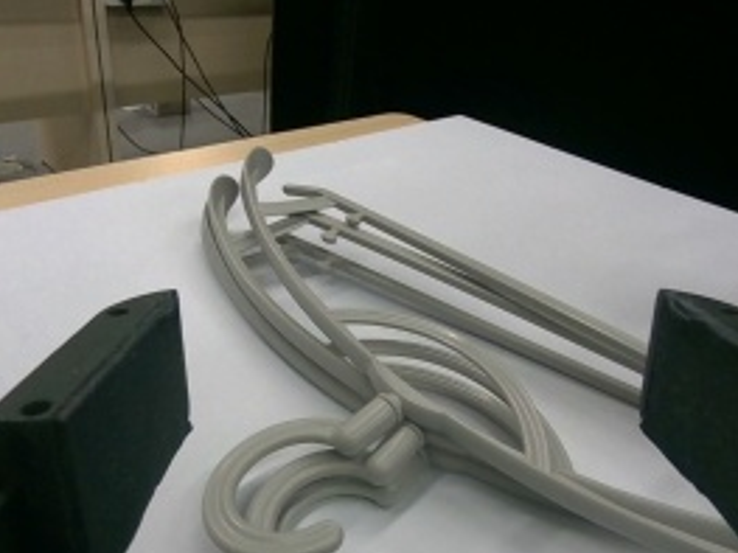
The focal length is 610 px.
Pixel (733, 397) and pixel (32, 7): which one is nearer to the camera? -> Pixel (733, 397)
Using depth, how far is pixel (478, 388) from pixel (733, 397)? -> 21.5 cm
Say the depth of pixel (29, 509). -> 6.6 cm
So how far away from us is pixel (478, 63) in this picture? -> 126.8 cm
